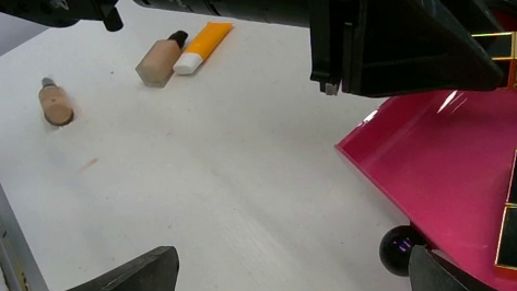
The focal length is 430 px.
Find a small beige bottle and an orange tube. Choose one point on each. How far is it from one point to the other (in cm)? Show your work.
Small beige bottle: at (160, 58), depth ≈ 59.2 cm
Orange tube: at (203, 46), depth ≈ 61.1 cm
Gap across the image ≈ 6.1 cm
Depth gap = 61.1 - 59.2 = 1.9 cm
Total distance = sqrt(gap across the image^2 + depth gap^2) = sqrt(6.1^2 + 1.9^2) = 6.4 cm
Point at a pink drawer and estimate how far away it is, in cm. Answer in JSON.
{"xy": [442, 161], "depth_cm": 28.4}
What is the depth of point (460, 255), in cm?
25.3
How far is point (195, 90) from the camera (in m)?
0.580
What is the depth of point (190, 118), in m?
0.549
